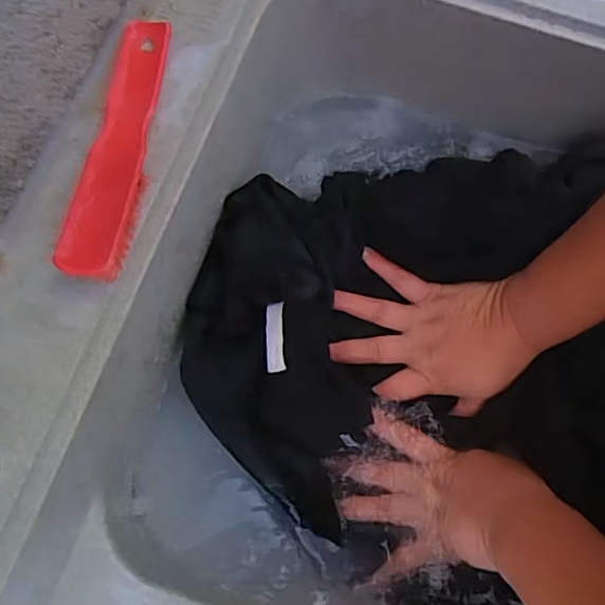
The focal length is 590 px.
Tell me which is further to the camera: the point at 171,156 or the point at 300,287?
the point at 300,287

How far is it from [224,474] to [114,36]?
0.318 meters

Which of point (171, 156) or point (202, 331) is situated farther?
point (202, 331)

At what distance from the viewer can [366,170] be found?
1.719ft

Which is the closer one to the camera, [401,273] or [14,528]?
[14,528]

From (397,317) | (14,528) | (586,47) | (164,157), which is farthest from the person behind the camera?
(397,317)

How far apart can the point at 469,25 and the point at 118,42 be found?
0.828 feet

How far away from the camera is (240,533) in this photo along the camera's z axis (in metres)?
0.433

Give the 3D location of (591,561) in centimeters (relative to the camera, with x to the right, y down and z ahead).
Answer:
(16.6, 14.9, 34.1)

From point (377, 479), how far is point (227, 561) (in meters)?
0.134

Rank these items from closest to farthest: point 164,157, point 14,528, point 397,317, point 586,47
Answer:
point 14,528, point 164,157, point 586,47, point 397,317

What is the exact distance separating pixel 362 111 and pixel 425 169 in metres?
0.080

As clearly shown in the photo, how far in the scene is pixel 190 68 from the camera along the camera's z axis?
1.287 feet

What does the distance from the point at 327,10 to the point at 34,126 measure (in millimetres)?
241

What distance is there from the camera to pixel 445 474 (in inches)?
18.46

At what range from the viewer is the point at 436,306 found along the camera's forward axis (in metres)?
0.509

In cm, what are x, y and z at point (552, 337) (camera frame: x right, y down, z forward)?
(19.2, 2.7, 45.5)

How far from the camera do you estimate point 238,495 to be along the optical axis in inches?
17.39

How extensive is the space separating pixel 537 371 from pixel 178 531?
0.316 m

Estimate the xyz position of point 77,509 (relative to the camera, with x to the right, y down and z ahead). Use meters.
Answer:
(-0.142, 0.131, 0.374)

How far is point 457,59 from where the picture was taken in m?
0.472

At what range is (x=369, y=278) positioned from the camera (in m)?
0.524

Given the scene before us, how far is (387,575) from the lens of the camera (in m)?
0.449
